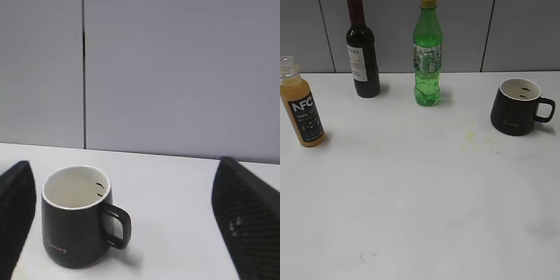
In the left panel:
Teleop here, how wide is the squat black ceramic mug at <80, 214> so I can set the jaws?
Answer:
90mm
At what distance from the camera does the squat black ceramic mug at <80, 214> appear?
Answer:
315mm
